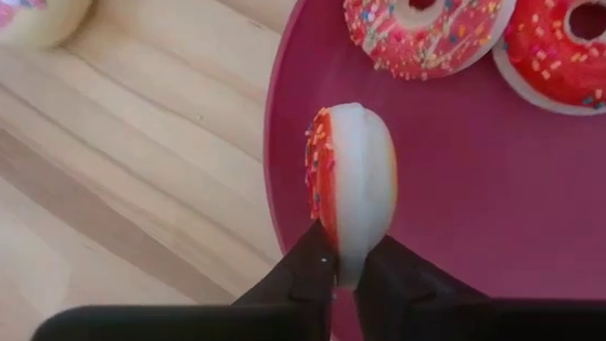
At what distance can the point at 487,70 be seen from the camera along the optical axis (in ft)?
0.372

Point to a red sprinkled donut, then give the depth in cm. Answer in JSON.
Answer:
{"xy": [353, 182], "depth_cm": 8.8}

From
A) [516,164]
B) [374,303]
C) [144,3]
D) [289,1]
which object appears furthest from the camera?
[144,3]

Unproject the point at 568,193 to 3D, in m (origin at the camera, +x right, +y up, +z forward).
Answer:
(0.085, -0.007, 0.110)

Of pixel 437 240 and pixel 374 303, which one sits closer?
pixel 374 303

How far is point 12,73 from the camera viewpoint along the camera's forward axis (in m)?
0.199

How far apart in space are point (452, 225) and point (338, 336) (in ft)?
0.187

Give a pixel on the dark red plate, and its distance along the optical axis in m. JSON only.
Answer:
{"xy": [531, 214], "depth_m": 0.114}

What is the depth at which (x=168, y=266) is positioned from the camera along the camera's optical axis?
0.180m

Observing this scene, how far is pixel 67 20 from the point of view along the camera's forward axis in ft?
0.534

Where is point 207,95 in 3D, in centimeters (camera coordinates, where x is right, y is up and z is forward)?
(-4.2, 3.3, 15.9)

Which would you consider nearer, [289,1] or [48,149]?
[289,1]

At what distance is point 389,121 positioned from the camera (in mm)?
126

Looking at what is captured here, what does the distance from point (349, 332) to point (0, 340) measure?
246mm

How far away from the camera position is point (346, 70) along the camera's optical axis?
12.6 cm

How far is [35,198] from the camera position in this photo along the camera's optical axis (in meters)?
0.206

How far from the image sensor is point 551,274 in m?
0.114

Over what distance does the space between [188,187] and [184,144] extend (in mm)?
21

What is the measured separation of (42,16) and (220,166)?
0.327 ft
